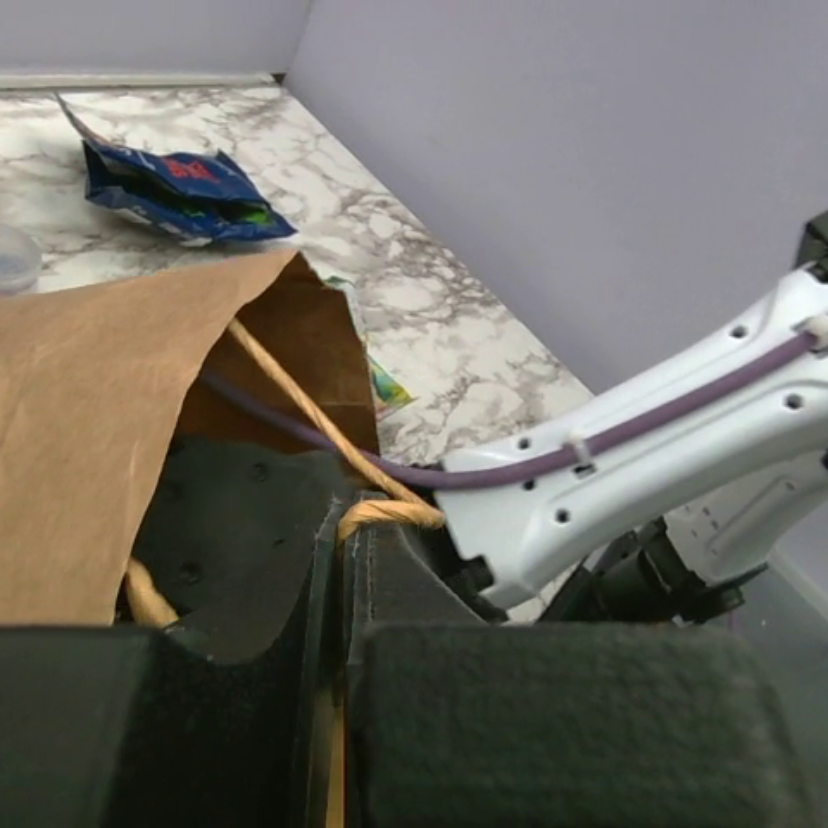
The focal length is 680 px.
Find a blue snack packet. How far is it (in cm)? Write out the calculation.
Location: (194, 197)
Edge pixels: (84, 154), (294, 227)
Apparent size = sqrt((294 - 84)^2 + (227 - 154)^2) = 222 px
Actual size ≈ 19.7 cm
Depth = focal length * actual size / apparent size = 680 * 19.7 / 222 = 60.3 cm
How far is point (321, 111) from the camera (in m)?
0.963
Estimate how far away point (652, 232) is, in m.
0.759
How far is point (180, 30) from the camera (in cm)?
79.2
